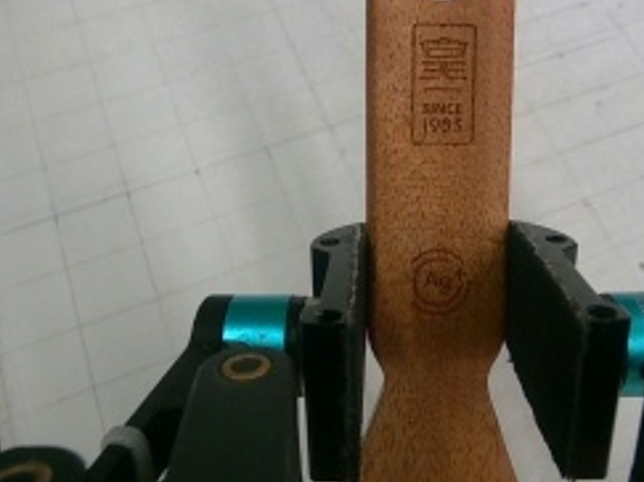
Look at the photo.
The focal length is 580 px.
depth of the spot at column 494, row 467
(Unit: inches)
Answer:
Its depth is about 3 inches.
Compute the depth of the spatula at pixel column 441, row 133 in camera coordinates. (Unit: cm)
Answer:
About 9 centimetres from the camera.
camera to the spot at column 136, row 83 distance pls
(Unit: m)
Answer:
0.21 metres or so.
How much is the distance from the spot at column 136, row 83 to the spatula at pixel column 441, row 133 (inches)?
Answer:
Close to 6 inches.
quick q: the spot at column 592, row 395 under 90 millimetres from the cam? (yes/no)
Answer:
Yes.
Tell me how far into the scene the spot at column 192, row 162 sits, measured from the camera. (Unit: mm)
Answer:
Maybe 200 millimetres.
